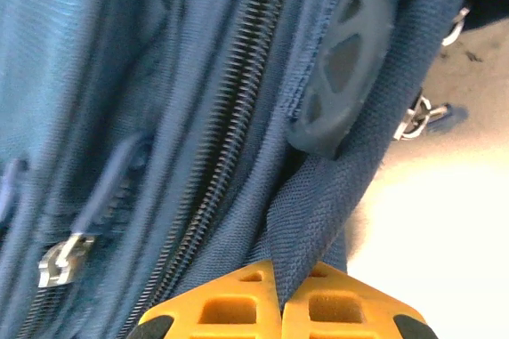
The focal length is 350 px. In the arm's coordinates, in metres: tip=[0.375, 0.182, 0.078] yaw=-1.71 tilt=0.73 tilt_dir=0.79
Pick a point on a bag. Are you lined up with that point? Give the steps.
Bag: pixel (204, 88)
Going straight down, the gripper lands at: (377, 221)
Error right in the picture ≈ -0.020 m
Error up in the picture ≈ 0.050 m
Picture right, in the arm's axes = (cos(yaw), sin(yaw)) = (cos(-1.71), sin(-1.71)) = (-0.139, -0.990)
Picture up, in the arm's axes = (-sin(yaw), cos(yaw)) = (0.990, -0.139)
Move = error right · picture right + error up · picture up = -0.020 · (-0.139, -0.990) + 0.050 · (0.990, -0.139) = (0.052, 0.013) m
Target = tip + move = (0.375, 0.182) + (0.052, 0.013) = (0.427, 0.195) m
Distance to move = √(0.052² + 0.013²) = 0.054 m
Lined up (within 0.02 m)? 0.054 ≥ 0.02, so no
